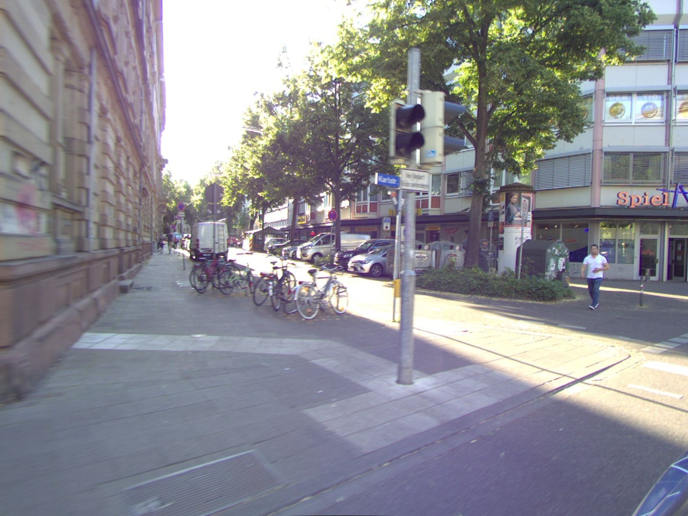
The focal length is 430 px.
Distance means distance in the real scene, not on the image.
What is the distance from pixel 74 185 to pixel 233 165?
120 feet

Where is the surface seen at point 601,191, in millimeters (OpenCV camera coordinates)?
(13345, -3332, 22106)

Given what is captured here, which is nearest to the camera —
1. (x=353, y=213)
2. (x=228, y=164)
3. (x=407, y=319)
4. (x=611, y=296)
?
(x=407, y=319)

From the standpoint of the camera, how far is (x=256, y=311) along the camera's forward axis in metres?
8.59

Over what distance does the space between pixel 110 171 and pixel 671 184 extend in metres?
25.1

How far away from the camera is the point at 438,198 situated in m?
30.3

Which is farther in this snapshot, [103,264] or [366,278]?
[366,278]

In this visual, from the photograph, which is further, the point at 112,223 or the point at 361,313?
the point at 112,223

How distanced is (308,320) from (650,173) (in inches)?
871

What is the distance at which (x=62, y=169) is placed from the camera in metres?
6.88

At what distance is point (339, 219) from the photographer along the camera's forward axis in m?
25.0

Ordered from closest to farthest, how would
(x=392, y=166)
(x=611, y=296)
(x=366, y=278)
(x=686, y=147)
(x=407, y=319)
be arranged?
(x=407, y=319)
(x=611, y=296)
(x=366, y=278)
(x=686, y=147)
(x=392, y=166)

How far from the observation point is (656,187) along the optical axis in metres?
21.8

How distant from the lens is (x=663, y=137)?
2171 centimetres

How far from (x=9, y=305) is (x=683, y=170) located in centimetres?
2733

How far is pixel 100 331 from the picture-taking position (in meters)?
6.18

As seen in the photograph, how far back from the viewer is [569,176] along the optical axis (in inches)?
910

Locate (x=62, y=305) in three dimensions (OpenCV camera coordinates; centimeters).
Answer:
(-381, 62, 578)

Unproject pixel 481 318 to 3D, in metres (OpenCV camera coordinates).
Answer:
(2.82, 1.19, 8.76)

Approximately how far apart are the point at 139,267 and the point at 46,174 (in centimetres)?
1433

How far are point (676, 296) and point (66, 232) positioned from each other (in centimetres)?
1706

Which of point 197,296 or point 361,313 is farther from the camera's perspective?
point 197,296

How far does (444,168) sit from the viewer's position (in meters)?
29.6
